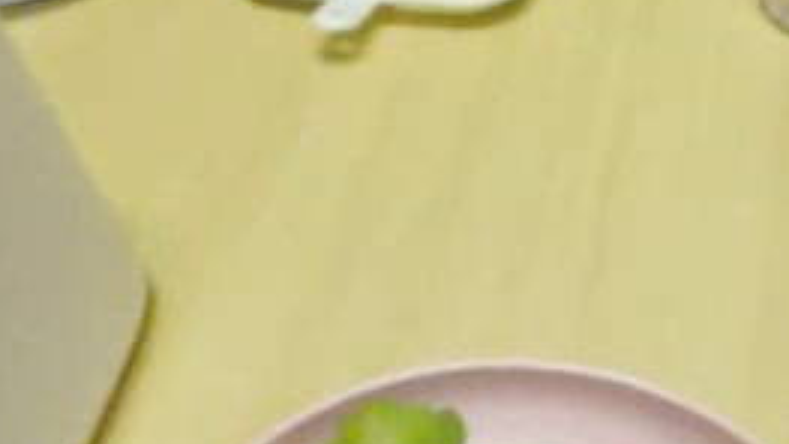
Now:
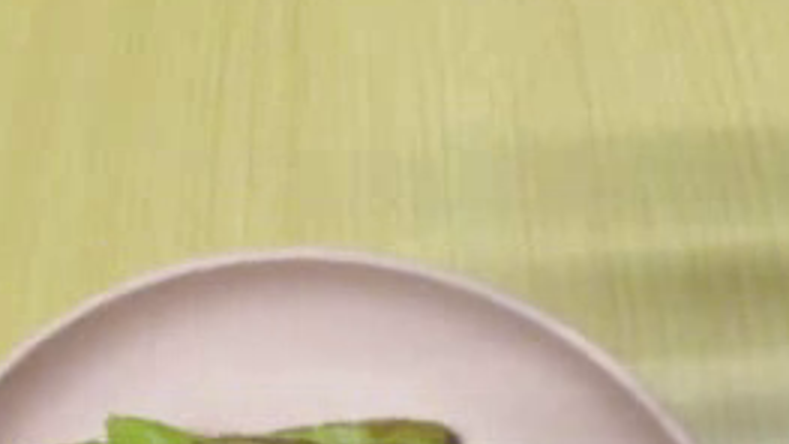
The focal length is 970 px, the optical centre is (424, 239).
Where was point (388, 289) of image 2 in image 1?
[665, 420]
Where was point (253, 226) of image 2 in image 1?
[541, 347]
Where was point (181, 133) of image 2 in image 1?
[493, 258]
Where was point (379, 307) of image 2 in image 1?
[652, 431]
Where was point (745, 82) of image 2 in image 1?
out of view
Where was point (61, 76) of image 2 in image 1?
[391, 177]
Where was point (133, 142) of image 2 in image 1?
[449, 252]
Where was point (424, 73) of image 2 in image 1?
[697, 270]
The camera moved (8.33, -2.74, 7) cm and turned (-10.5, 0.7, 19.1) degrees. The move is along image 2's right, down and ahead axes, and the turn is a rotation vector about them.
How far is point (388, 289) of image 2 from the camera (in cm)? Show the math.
Match in image 1: (665, 420)
Lens distortion: too large to triangulate
Depth ≈ 21.1 cm
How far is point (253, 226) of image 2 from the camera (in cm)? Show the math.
Match in image 1: (541, 347)
Lens distortion: too large to triangulate
Depth ≈ 25.8 cm
